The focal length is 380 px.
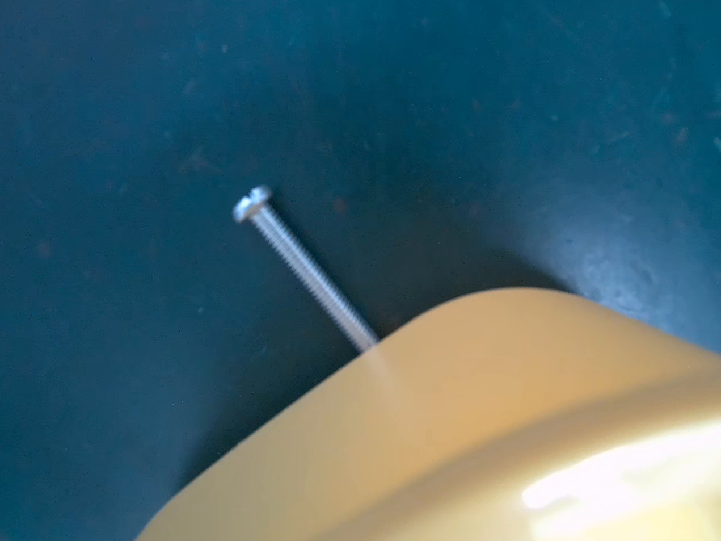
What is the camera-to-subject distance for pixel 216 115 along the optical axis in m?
0.08

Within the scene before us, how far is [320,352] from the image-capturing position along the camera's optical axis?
0.299 ft

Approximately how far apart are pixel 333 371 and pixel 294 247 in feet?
0.10

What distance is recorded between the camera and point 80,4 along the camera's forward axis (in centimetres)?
7.6

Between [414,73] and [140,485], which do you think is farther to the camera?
[140,485]

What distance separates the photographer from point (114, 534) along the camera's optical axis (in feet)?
0.34

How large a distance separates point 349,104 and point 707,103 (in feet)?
0.24

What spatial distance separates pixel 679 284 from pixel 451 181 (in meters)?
0.06

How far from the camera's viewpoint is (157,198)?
8.4cm

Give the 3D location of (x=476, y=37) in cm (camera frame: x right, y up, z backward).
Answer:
(2.3, 4.3, -7.5)

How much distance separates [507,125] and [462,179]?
0.045 ft

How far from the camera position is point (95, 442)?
0.10 metres

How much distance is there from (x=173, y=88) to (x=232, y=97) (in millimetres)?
12

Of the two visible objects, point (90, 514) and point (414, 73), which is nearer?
point (414, 73)

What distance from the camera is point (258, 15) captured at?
75 millimetres

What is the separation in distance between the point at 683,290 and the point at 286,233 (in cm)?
9.1

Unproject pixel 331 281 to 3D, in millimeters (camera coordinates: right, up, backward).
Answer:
(-7, -2, -87)

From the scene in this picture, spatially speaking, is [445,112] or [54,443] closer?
[445,112]

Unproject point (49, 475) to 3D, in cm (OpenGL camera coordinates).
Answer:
(-8.0, -5.0, -10.1)

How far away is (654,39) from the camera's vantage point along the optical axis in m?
0.07

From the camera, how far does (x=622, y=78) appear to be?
76 mm
